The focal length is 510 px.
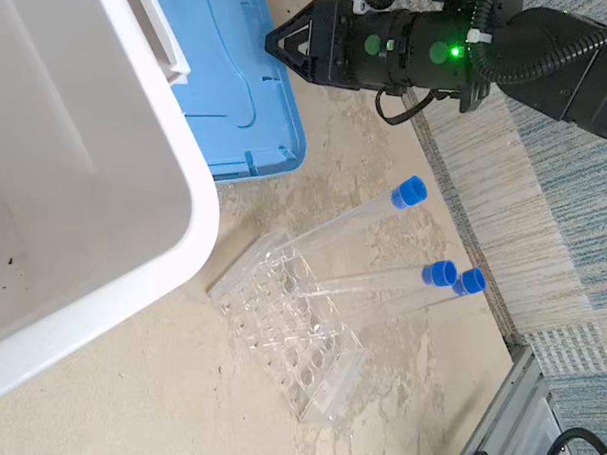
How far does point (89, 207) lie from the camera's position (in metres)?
0.233

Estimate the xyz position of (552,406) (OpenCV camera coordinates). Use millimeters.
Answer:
(357, 241, 736)

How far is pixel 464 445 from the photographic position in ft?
1.872

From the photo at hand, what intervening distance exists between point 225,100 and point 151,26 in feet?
0.789

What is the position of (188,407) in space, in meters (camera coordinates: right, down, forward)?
(-0.083, 0.120, 0.364)

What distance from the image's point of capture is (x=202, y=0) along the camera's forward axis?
0.471 metres

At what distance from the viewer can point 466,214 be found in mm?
736

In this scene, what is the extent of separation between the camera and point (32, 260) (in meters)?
0.316

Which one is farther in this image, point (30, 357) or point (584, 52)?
point (584, 52)

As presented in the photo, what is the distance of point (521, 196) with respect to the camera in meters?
0.679

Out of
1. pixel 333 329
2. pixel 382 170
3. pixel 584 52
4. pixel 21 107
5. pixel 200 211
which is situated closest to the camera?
pixel 200 211

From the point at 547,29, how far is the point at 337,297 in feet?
0.902

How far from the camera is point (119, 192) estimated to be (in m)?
0.217

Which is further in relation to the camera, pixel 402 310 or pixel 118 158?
pixel 402 310

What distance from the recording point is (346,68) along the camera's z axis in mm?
443

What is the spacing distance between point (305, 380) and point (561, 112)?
277mm

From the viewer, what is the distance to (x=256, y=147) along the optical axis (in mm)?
469

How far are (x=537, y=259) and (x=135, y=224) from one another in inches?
24.24

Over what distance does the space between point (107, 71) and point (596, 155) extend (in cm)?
58.7

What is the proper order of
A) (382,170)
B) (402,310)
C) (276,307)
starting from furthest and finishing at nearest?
(382,170), (402,310), (276,307)

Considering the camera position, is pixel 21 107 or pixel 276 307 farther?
pixel 276 307

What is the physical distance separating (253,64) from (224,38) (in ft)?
0.117

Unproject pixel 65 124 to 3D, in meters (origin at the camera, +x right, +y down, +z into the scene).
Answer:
(-0.103, -0.042, 0.222)
